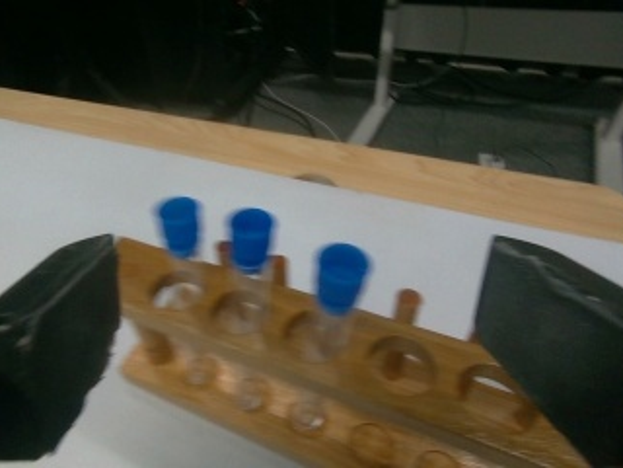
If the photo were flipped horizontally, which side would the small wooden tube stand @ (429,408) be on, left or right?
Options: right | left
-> left
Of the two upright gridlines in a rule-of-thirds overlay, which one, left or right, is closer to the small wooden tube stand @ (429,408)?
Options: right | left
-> right
